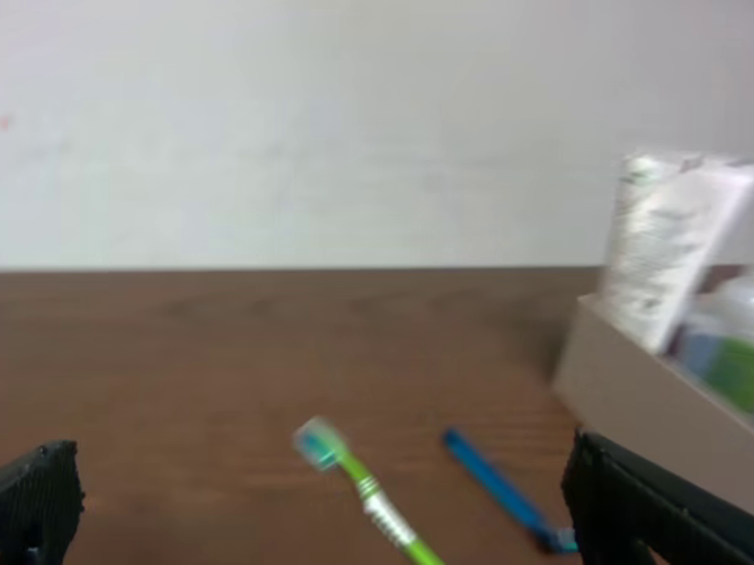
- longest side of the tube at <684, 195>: 12.6 cm.
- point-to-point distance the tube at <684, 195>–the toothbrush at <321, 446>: 30.0 cm.
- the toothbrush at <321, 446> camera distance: 35.7 cm.
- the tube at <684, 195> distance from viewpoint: 34.1 cm.
